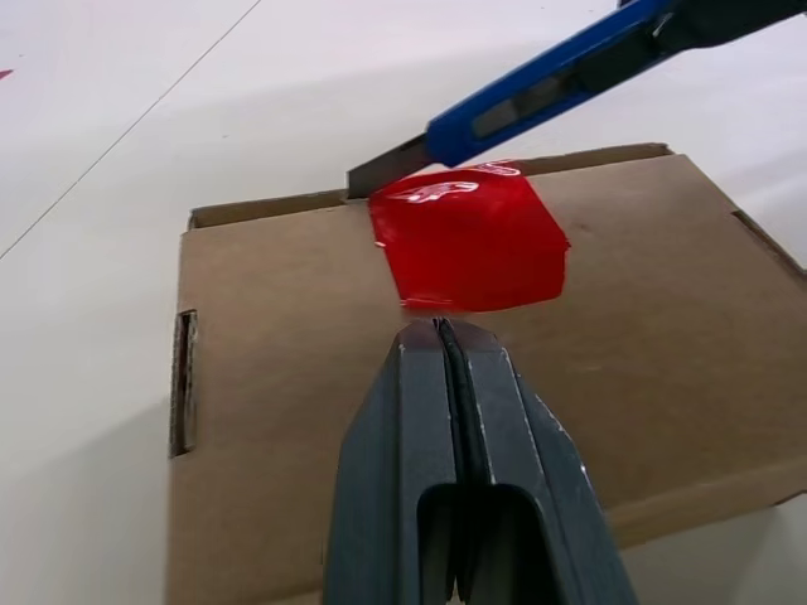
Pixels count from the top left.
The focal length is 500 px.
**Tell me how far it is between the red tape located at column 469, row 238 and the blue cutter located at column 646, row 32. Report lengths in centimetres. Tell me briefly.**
Looks like 6.3 cm.

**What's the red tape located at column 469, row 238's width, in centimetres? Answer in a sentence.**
My estimate is 4.5 cm.

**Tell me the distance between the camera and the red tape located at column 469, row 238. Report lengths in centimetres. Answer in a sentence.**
That's 12.6 cm.

